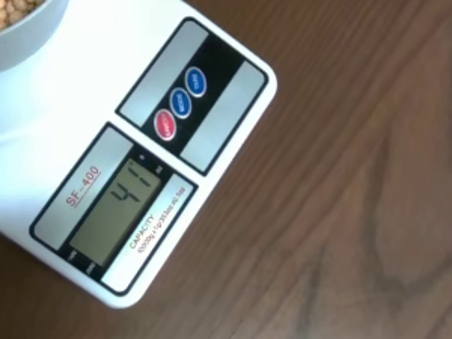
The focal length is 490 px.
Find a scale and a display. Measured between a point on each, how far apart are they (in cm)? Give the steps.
Scale: pixel (80, 145), depth ≈ 23.6 cm
Display: pixel (124, 201), depth ≈ 23.6 cm
Offset across the image ≈ 3.4 cm
Depth offset = 23.6 - 23.6 = 0.0 cm
Distance = √(offset across the image² + depth offset²) = √(3.4² + 0.0²) = 3.4 cm
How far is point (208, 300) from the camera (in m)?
0.248
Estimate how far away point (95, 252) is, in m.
0.230
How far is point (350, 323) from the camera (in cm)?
25.2
